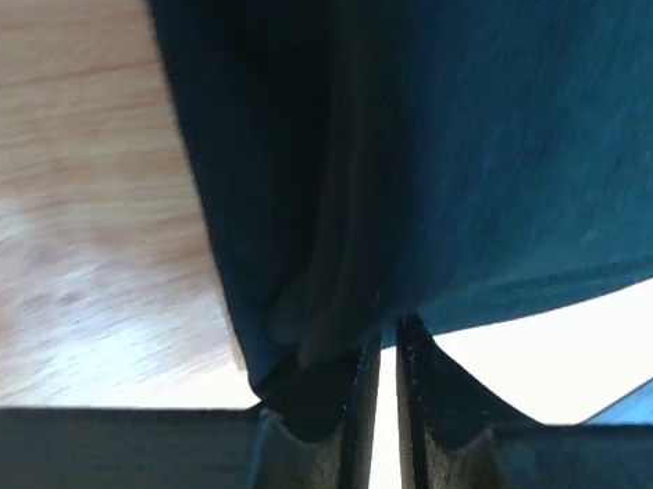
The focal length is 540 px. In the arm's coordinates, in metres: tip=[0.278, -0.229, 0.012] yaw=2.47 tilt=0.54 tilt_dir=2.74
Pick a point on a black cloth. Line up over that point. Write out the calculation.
Black cloth: pixel (517, 115)
Going straight down, the gripper lands at: (382, 316)
Error right in the picture ≈ 0.030 m
Error up in the picture ≈ 0.057 m
Picture right, in the arm's axes = (cos(yaw), sin(yaw)) = (cos(2.47), sin(2.47)) = (-0.783, 0.622)
Picture up, in the arm's axes = (-sin(yaw), cos(yaw)) = (-0.622, -0.783)
Move = error right · picture right + error up · picture up = 0.030 · (-0.783, 0.622) + 0.057 · (-0.622, -0.783) = (-0.059, -0.026) m
Goal = tip + move = (0.278, -0.229) + (-0.059, -0.026) = (0.219, -0.255) m
Distance to move = √((-0.059)² + (-0.026)²) = 0.064 m
Lined up before the move (within 0.02 m)? 0.064 ≥ 0.02, so no
